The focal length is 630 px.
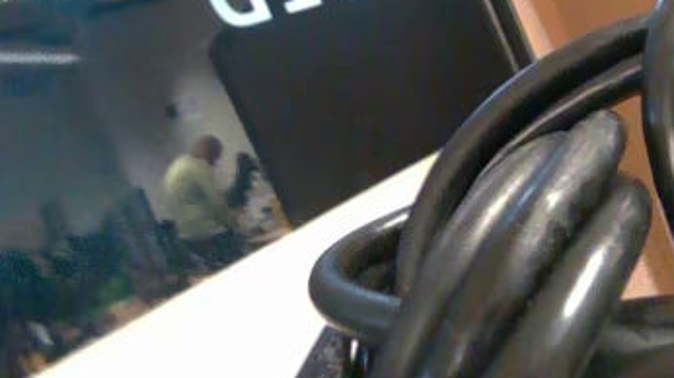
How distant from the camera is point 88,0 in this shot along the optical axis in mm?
615

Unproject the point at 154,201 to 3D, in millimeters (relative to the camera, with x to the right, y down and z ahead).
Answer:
(-170, 11, 621)

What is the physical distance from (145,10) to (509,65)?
50.8 cm

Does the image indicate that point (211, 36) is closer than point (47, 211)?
No

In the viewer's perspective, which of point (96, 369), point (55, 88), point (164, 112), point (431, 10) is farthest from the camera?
point (431, 10)

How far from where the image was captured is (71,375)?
545mm

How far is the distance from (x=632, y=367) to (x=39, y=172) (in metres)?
0.591

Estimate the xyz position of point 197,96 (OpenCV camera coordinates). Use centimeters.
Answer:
(-14.0, -9.5, 65.6)

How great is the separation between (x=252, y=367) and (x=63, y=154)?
25.5 cm

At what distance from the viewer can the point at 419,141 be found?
78.8 centimetres

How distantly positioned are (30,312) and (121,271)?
7.7cm

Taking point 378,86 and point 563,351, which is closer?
point 563,351

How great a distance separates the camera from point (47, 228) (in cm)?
57.5

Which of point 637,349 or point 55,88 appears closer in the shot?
point 637,349

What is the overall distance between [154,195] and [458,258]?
58.2 centimetres

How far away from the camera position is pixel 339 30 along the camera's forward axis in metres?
0.751

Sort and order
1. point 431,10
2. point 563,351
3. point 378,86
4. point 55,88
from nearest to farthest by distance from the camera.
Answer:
1. point 563,351
2. point 55,88
3. point 378,86
4. point 431,10

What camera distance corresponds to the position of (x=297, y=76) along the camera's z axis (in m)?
0.715

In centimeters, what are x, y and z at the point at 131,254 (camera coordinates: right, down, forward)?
(-18.5, 5.8, 60.6)

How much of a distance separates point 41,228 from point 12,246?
2.6cm

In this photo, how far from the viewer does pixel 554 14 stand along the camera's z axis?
2.829 ft

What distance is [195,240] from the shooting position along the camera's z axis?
0.636m

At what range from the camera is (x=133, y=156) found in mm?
618
